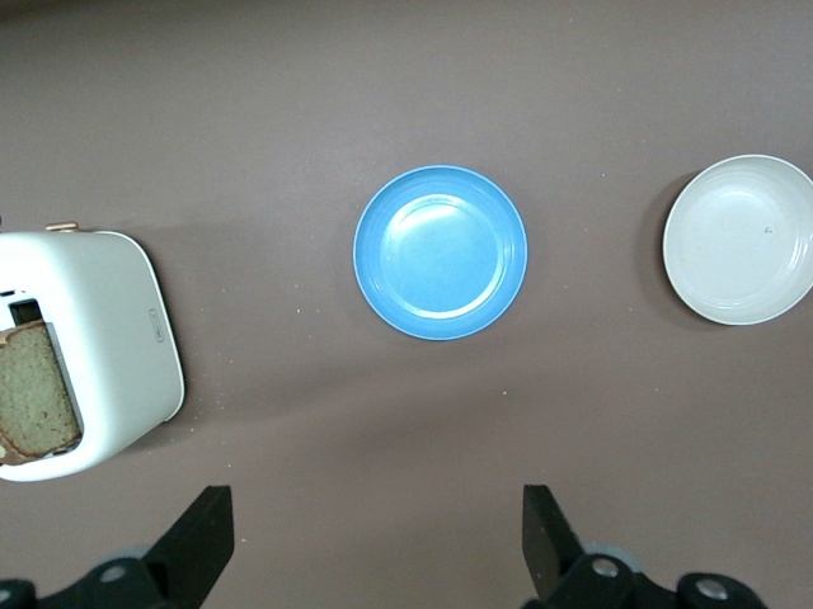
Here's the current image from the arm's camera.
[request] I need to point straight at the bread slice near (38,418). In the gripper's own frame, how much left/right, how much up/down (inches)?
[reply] Left 11.9 inches, then down 2.0 inches
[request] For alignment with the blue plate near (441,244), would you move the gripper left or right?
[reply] Right
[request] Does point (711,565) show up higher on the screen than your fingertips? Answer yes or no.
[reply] No
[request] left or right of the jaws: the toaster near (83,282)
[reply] Left
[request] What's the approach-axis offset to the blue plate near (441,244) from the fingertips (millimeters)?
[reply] Approx. 419 millimeters
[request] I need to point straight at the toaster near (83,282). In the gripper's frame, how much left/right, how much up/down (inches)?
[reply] Left 11.2 inches, then up 2.5 inches
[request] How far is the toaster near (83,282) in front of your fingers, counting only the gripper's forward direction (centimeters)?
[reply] Approx. 28.1 centimeters
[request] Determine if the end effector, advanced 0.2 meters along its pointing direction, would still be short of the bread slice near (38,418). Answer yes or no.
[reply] Yes
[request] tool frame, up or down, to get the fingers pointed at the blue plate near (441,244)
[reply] Up
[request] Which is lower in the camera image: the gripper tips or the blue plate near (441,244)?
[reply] The gripper tips
